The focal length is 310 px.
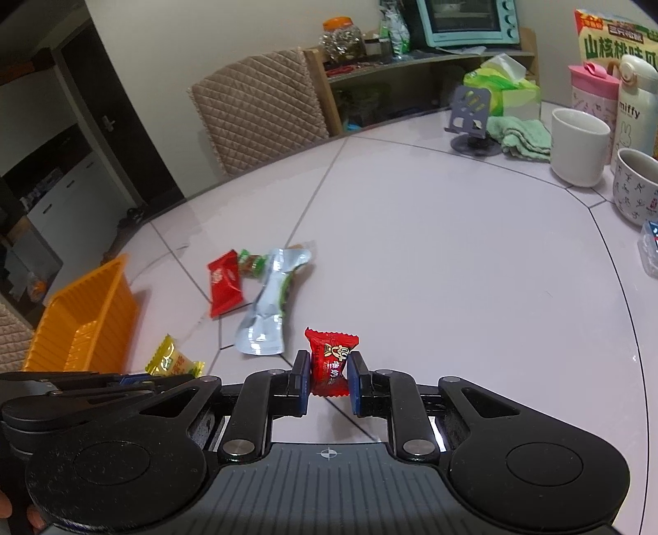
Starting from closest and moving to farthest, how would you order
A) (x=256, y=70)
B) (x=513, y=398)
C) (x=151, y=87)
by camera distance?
(x=513, y=398) → (x=256, y=70) → (x=151, y=87)

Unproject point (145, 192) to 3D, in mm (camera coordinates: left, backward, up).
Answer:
(1949, -2742, 973)

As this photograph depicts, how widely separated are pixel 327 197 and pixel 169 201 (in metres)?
2.77

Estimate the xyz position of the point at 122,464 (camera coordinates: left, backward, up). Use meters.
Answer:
(0.041, -0.043, -0.036)

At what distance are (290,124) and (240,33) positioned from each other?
1.594 feet

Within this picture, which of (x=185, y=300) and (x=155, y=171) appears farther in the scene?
(x=155, y=171)

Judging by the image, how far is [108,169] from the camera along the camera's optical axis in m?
2.33

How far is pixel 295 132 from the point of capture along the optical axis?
104.0 centimetres

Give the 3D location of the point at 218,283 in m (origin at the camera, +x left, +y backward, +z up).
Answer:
(0.116, -0.308, 0.001)

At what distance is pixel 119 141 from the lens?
7.503 feet

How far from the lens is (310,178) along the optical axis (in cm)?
46.2

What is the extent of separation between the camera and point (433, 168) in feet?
1.28

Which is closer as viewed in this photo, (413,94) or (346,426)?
(346,426)

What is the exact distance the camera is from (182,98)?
103.4 centimetres

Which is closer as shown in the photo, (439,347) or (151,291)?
(439,347)

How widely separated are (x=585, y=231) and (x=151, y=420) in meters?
0.38

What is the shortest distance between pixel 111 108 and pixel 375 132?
301.2 centimetres

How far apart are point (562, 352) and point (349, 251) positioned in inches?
9.07

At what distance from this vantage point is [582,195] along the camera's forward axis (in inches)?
10.98

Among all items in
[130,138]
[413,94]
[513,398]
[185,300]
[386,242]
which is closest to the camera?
[513,398]

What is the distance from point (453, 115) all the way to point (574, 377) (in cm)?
38.0

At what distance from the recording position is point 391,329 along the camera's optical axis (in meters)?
0.25

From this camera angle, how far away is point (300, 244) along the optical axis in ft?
1.10
